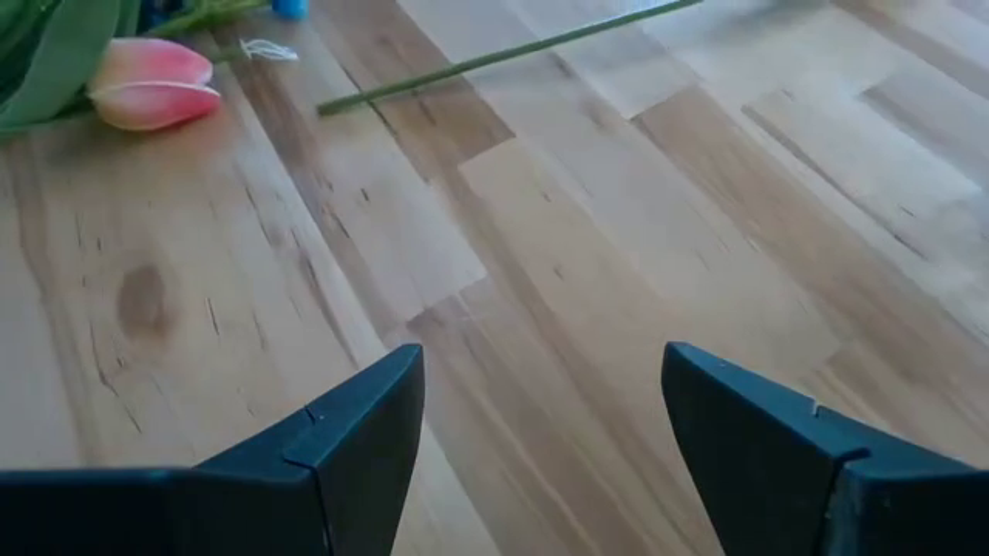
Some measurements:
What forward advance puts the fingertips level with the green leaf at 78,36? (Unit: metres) 0.103 metres.
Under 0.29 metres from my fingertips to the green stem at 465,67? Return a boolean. True
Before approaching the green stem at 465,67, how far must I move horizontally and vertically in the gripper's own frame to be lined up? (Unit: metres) Left 0.029 metres, then up 0.067 metres.
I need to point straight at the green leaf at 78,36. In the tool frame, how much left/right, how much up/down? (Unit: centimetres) Left 16.5 centimetres, then up 7.5 centimetres.
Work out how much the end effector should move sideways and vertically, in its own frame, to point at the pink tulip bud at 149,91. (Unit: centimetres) Left 15.3 centimetres, then up 5.7 centimetres.
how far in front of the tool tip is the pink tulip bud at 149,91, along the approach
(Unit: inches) 4.6 inches.
